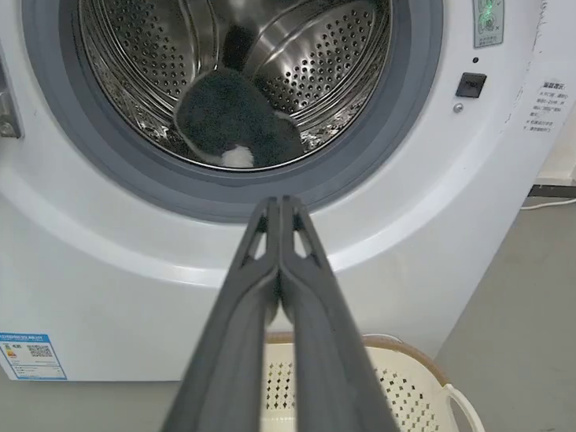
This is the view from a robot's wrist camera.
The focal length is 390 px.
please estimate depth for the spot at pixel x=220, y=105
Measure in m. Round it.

Maybe 0.55 meters.

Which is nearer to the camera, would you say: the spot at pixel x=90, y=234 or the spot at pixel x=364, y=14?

Looks like the spot at pixel x=90, y=234.

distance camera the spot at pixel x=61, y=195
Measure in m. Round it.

About 0.37 meters from the camera.

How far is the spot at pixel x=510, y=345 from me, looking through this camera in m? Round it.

It's roughly 0.70 meters from the lens.

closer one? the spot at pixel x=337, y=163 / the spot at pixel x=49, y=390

The spot at pixel x=337, y=163 sits closer.

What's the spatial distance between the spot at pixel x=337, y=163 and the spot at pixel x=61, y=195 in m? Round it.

The distance is about 0.27 meters.

